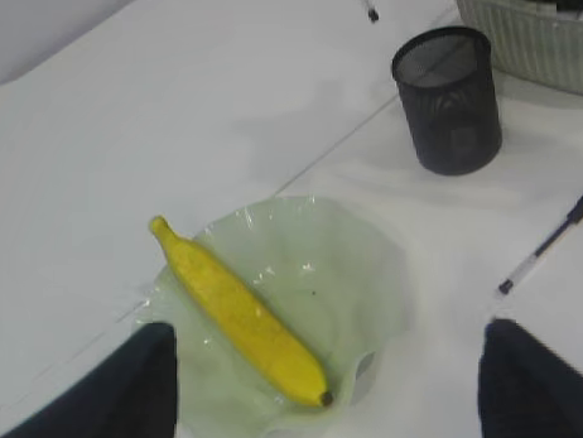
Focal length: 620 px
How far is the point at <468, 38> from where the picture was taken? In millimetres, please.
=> Approximately 534 mm.
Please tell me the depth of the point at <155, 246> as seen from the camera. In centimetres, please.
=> Approximately 64.9 cm.
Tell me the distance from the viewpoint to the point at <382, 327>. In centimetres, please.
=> Approximately 47.0 cm.
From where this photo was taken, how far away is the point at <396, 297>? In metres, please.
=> Approximately 0.472 m.
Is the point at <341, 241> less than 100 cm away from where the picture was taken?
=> Yes.
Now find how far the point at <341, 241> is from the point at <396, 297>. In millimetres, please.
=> Approximately 73 mm.
